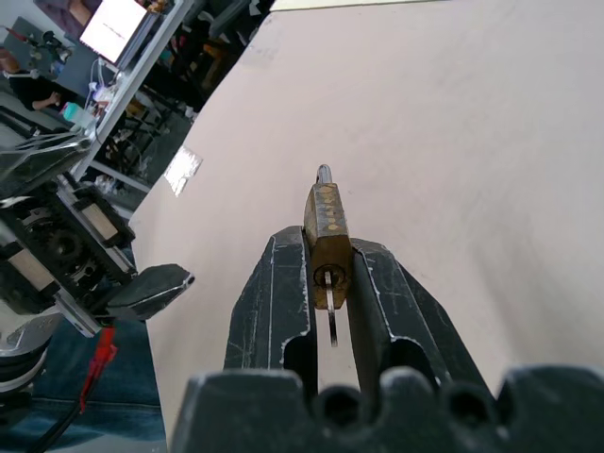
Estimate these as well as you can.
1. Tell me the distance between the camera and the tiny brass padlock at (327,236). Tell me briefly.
Estimated at 3.4 inches.
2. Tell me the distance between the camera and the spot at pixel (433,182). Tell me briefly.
Estimated at 8.3 inches.
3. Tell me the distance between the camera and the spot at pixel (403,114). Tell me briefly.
Estimated at 10.0 inches.
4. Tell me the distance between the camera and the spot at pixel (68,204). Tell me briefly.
Estimated at 7.0 inches.
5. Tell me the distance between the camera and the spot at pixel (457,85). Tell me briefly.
Estimated at 9.1 inches.
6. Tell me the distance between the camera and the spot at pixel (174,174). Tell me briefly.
Estimated at 21.6 inches.
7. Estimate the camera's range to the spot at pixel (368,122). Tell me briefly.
10.9 inches, roughly.
